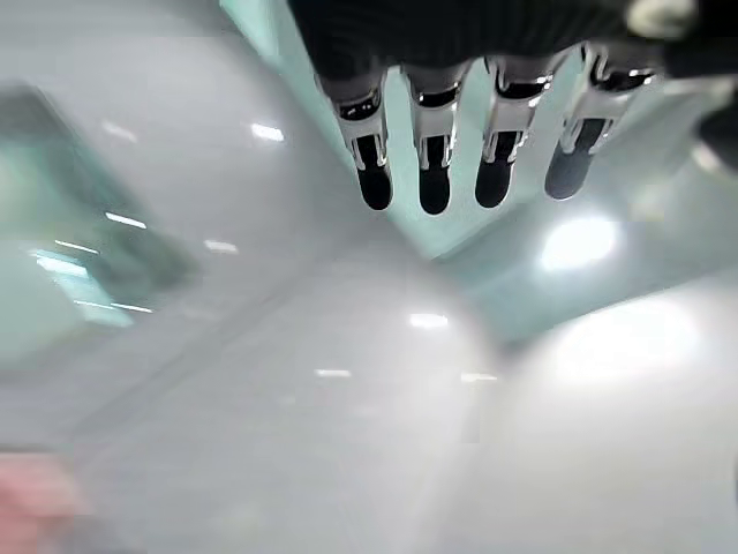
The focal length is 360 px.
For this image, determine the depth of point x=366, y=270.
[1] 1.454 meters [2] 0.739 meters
[1] 1.454 meters
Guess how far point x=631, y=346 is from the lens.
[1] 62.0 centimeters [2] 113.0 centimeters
[2] 113.0 centimeters
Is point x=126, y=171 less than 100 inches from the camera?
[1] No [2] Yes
[2] Yes
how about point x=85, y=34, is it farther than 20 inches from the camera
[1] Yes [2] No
[1] Yes
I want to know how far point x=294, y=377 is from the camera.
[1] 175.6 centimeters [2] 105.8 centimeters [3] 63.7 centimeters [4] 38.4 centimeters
[2] 105.8 centimeters
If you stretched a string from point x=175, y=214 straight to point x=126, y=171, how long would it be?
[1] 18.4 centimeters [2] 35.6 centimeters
[1] 18.4 centimeters
